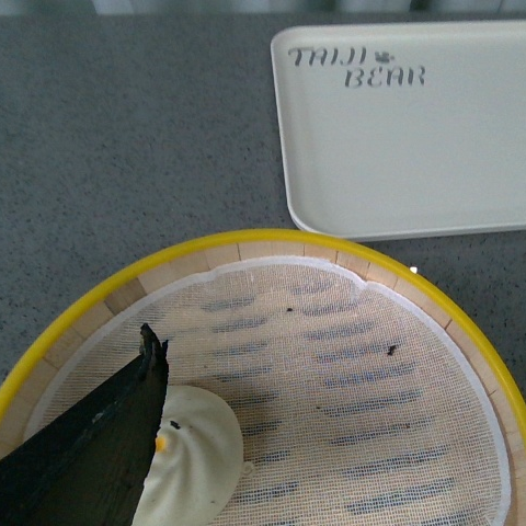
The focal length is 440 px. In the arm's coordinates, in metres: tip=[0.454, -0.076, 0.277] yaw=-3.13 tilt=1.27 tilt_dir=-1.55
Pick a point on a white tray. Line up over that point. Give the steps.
White tray: at (525, 128)
Going straight down, the gripper lands at: (319, 500)
Gap right in the picture ~ 0.180 m
Gap up in the picture ~ 0.291 m
Picture right, in the arm's axes = (cos(yaw), sin(yaw)) = (cos(-3.13), sin(-3.13)) = (-1.000, -0.012)
Picture up, in the arm's axes = (-sin(yaw), cos(yaw)) = (0.012, -1.000)
Move = gap right * picture right + gap up * picture up = 0.180 * (-1.000, -0.012) + 0.291 * (0.012, -1.000) = (-0.177, -0.293) m
Goal = tip + move = (0.454, -0.076) + (-0.177, -0.293) = (0.277, -0.369) m
Length of the move = sqrt((-0.177)**2 + (-0.293)**2) = 0.342 m
Lined up before the move (within 0.02 m)? 0.342 >= 0.02, so no
